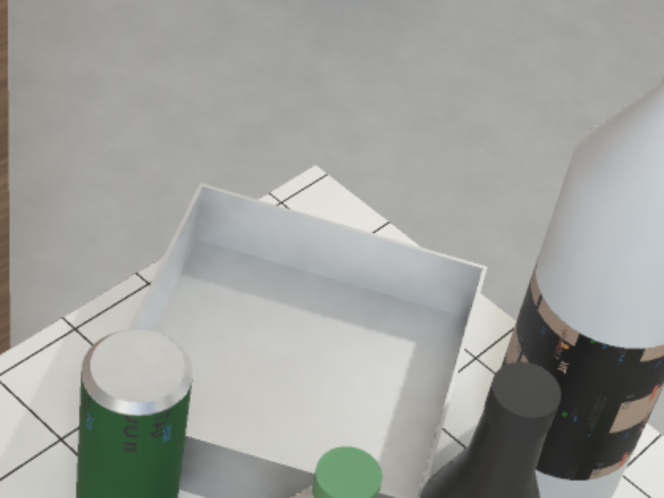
So how far is the tray at pixel (308, 349) from the bottle at pixel (628, 270), in meters? Number only.
0.27
Could you check if the can at pixel (130, 441) is closer to the camera than 1 m? (Y/N)
Y.
depth of the tray at pixel (308, 349)
(in meters) Number only.
0.97
Which one is closer up, the bottle at pixel (628, 270) or the surface at (427, 38)?
bottle at pixel (628, 270)
